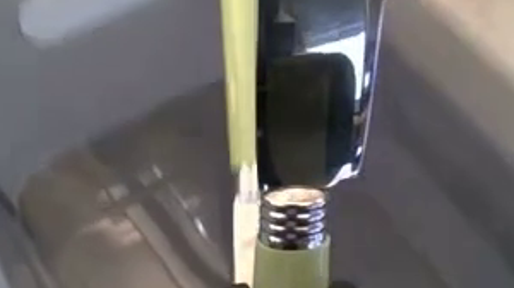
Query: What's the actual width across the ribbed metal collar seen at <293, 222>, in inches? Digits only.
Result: 0.4
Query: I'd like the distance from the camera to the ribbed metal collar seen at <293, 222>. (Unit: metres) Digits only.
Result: 0.096
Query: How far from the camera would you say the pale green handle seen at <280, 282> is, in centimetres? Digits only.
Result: 9.5
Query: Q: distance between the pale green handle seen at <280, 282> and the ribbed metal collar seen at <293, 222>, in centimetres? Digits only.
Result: 1.1
